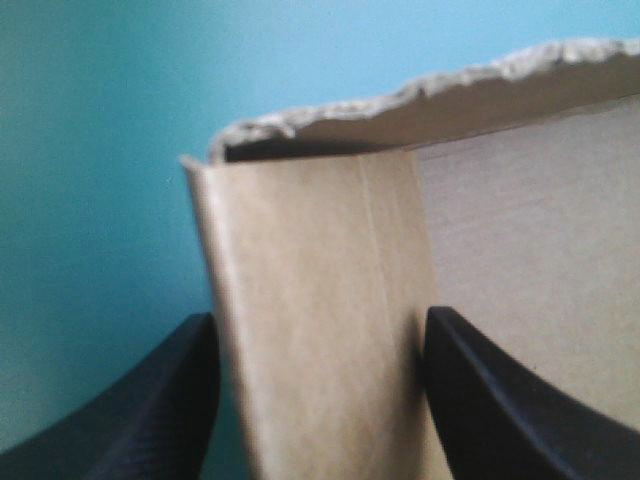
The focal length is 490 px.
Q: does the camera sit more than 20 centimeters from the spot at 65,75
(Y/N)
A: Y.
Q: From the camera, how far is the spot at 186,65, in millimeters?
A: About 280 millimeters.
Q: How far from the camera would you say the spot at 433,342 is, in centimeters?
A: About 10.9 centimeters.
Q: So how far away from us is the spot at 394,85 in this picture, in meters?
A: About 0.298 meters.
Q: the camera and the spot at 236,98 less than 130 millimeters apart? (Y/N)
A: N.
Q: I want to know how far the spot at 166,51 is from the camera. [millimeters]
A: About 280 millimeters.
